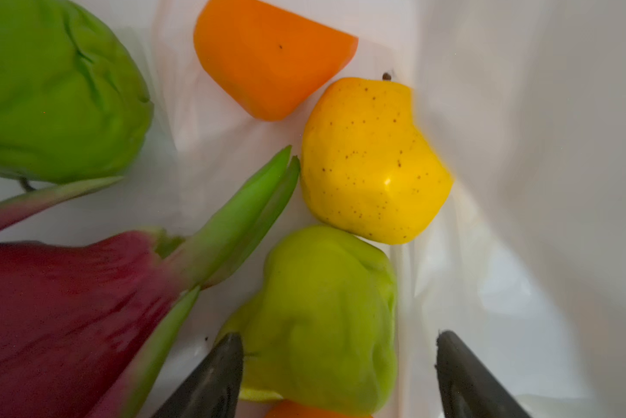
If this photo were turned upside down, which would then appear higher in it: the yellow apple or the green fruit near (320, 318)? the green fruit
Suppose a robot labels objects in order along a horizontal pass, and the dragon fruit near (42, 337) gets an earlier label than the yellow apple. Did it start at the left or right? left
If one person said the yellow apple is left of the dragon fruit near (42, 337) and another said the dragon fruit near (42, 337) is left of the yellow apple, which claim would be right, the second claim or the first claim? the second claim
